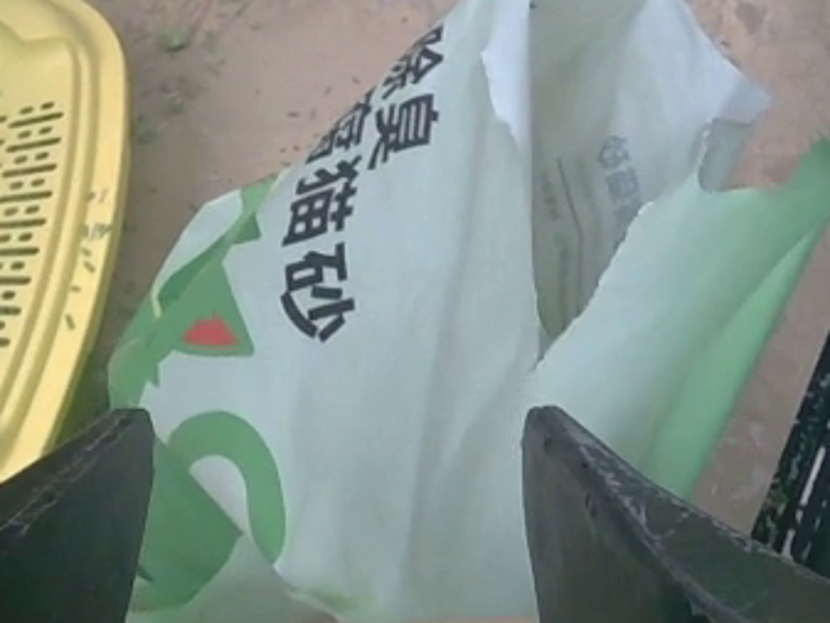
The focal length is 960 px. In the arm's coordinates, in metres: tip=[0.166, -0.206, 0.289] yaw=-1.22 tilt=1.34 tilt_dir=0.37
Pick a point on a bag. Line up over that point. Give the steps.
Bag: at (363, 353)
Spot straight below the gripper: (391, 571)
Gap right in the picture ≈ -0.008 m
Gap up in the picture ≈ 0.057 m
Picture right, in the arm's axes = (cos(yaw), sin(yaw)) = (cos(-1.22), sin(-1.22)) = (0.344, -0.939)
Picture up, in the arm's axes = (-sin(yaw), cos(yaw)) = (0.939, 0.344)
Move = gap right × picture right + gap up × picture up = -0.008 × (0.344, -0.939) + 0.057 × (0.939, 0.344) = (0.051, 0.027) m
Target = tip + move = (0.166, -0.206) + (0.051, 0.027) = (0.217, -0.179) m
Distance to move = √(0.051² + 0.027²) = 0.058 m
Lined up already (within 0.02 m)? 0.058 ≥ 0.02, so no
